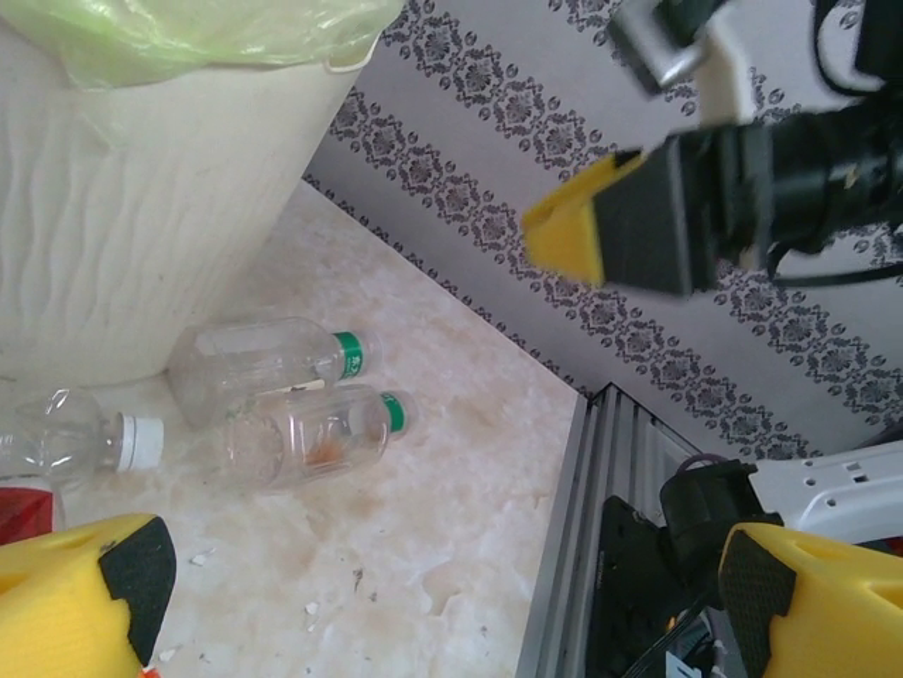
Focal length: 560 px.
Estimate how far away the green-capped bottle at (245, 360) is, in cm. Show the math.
Actual size ≈ 11.8 cm
Opposite edges: (171, 385), (332, 333)
Size in the image = √((332 - 171)² + (385 - 333)²) = 169 px
Depth = focal length · actual size / size in the image = 560 · 11.8 / 169 = 39.1 cm
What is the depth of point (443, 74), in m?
0.648
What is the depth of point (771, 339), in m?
0.657
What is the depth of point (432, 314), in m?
0.632
